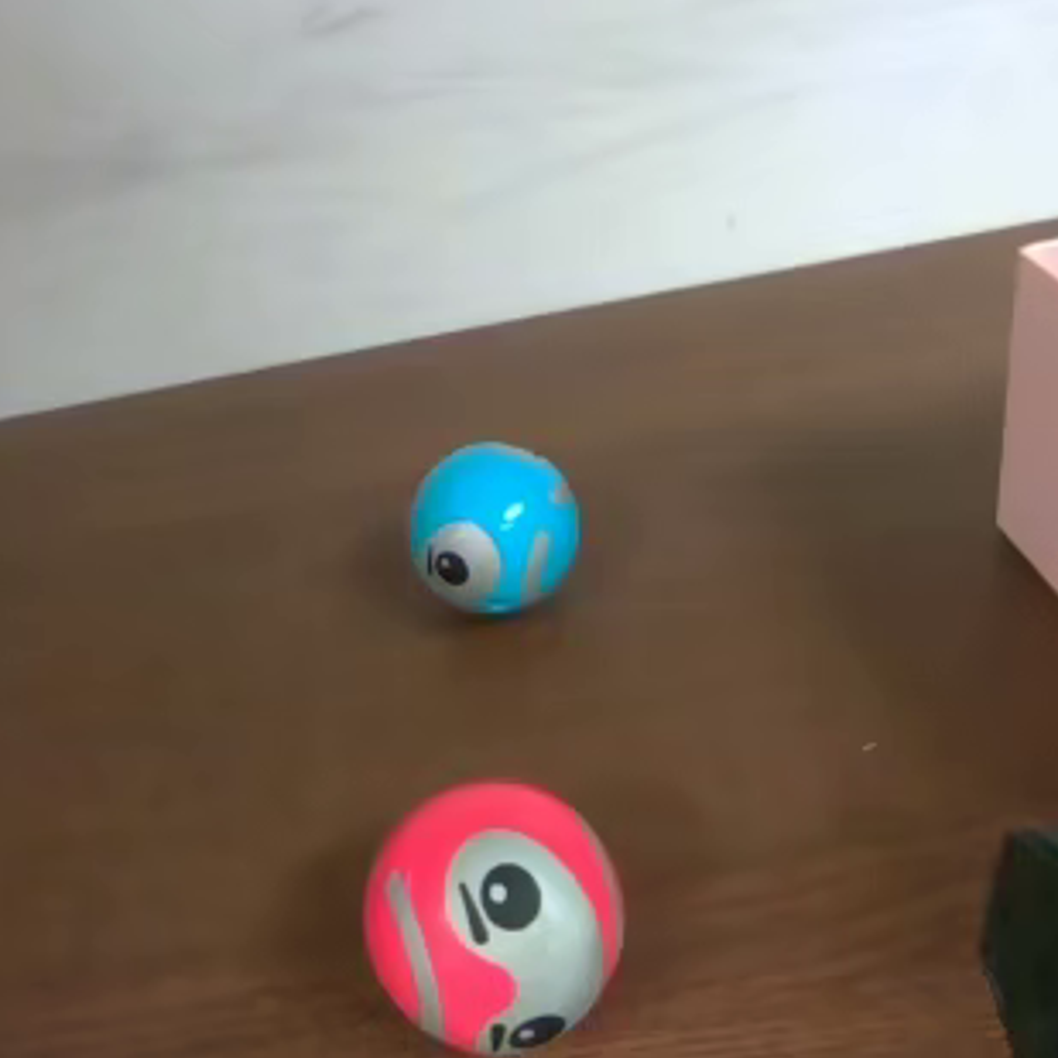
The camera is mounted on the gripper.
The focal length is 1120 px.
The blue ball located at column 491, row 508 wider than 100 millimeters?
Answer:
Nope
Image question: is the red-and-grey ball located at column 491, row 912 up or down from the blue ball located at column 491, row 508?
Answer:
down
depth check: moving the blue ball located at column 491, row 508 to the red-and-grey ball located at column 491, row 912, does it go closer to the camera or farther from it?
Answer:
closer
